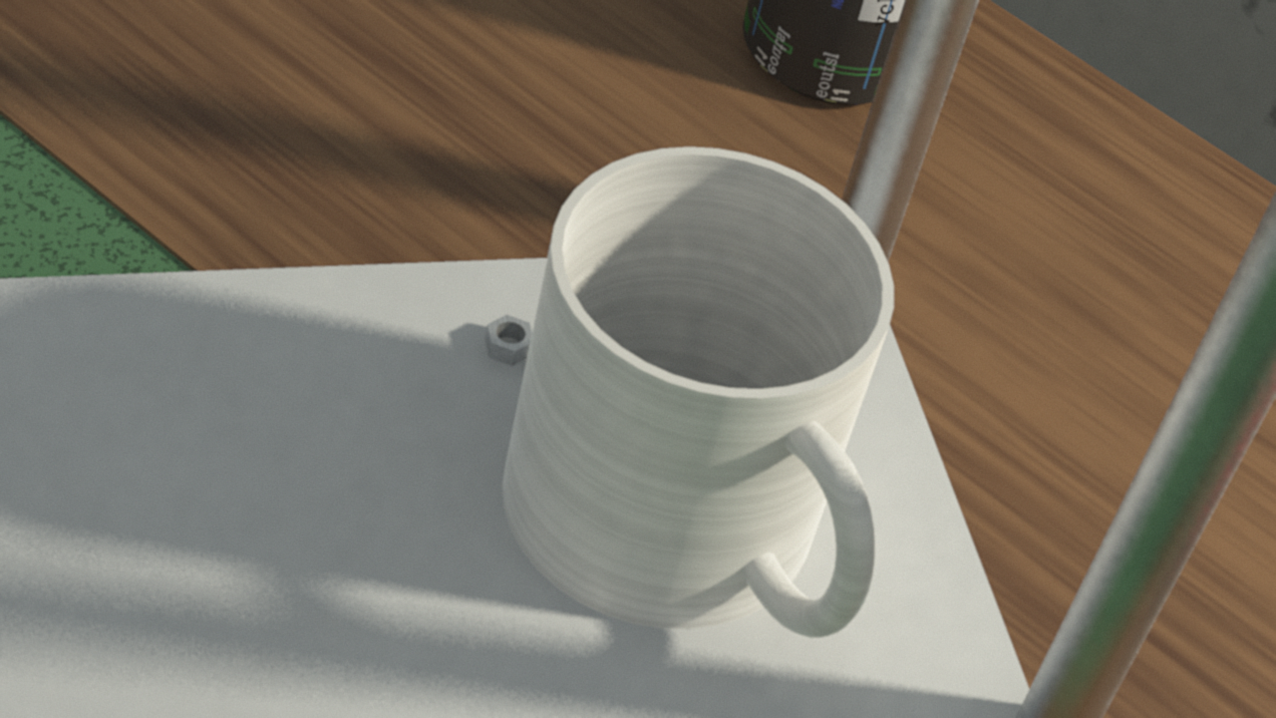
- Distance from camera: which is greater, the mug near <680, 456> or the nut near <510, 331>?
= nut
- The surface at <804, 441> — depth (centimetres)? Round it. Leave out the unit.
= 62
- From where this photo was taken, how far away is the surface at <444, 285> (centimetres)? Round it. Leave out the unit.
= 75
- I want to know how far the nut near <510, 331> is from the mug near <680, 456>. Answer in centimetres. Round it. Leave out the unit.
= 13
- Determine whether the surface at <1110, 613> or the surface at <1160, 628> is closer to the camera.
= surface at <1110, 613>
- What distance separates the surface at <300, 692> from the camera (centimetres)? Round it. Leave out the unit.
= 64
